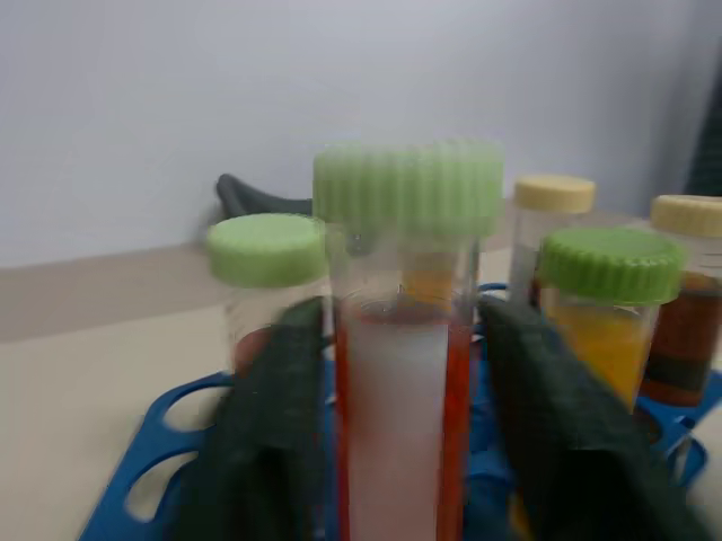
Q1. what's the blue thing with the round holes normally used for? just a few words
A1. holding tubes upright

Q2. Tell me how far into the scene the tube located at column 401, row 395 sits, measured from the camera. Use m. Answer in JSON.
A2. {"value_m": 0.089}

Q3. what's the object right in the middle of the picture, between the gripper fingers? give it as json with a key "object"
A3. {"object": "clear tube with a light green cap"}

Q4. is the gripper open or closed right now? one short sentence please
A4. the gripper looks partly open, with its dark fingers apart on either side of a tube.

